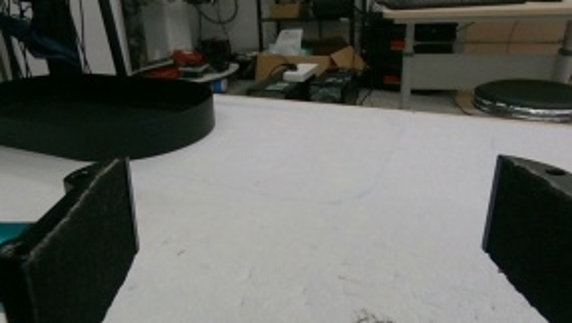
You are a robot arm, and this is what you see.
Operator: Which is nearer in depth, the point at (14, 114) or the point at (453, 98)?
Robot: point at (14, 114)
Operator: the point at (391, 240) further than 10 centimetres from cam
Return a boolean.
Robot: True
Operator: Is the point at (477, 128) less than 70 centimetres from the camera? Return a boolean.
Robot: True
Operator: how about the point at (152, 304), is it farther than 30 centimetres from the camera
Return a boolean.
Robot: False
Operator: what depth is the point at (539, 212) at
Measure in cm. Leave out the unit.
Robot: 8.7
